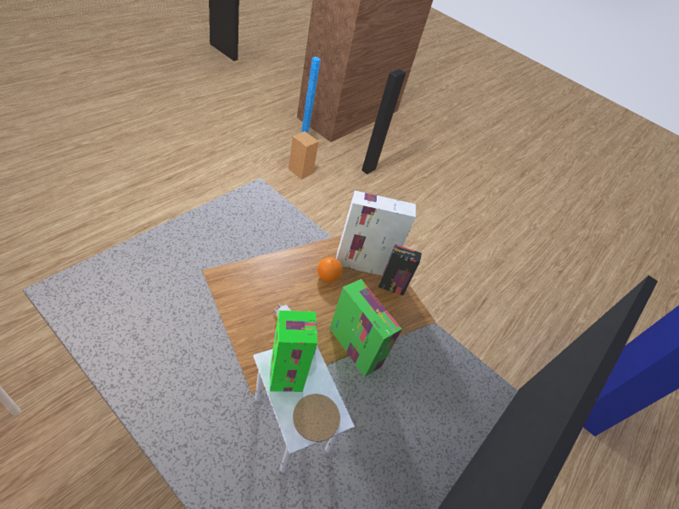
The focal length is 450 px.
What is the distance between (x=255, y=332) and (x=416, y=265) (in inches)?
19.95

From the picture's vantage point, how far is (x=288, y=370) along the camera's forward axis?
34.63 inches

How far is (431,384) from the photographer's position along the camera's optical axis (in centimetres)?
125.3

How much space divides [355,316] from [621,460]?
1649mm

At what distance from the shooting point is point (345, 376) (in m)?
1.220

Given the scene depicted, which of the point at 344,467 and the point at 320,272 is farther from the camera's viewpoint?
the point at 320,272

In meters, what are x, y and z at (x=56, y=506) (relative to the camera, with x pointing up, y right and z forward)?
(-0.837, -0.942, 1.486)

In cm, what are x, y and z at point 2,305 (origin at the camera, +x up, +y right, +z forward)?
(-21.9, -143.6, 190.5)

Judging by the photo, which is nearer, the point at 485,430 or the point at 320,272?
the point at 485,430

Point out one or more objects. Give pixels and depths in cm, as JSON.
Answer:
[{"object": "coaster", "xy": [316, 417], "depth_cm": 92.6}, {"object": "box", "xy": [373, 232], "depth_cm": 133.8}]

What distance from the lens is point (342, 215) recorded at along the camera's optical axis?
105.29 inches

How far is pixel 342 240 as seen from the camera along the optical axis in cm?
137.9

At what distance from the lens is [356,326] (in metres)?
1.170

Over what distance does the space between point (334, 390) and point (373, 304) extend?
0.253 m

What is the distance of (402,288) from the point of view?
1415 millimetres

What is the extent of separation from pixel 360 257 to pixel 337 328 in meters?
0.268

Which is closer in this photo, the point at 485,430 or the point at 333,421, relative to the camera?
the point at 333,421

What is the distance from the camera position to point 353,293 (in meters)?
1.149
